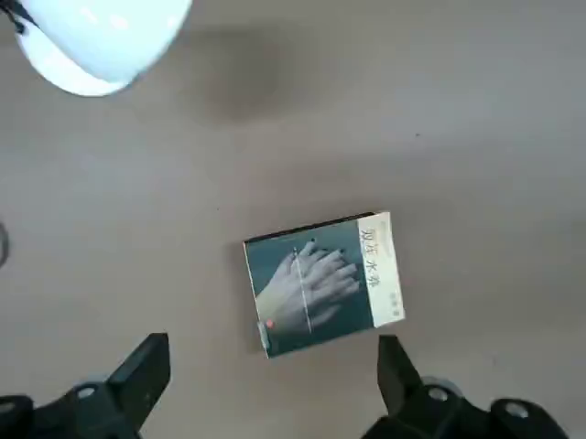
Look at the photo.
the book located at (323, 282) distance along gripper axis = 0.327 m.
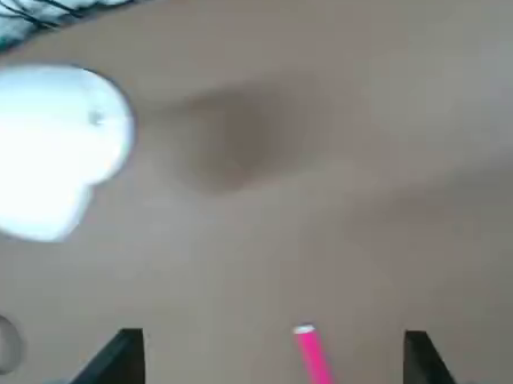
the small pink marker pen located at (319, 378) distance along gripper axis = 0.351 m.
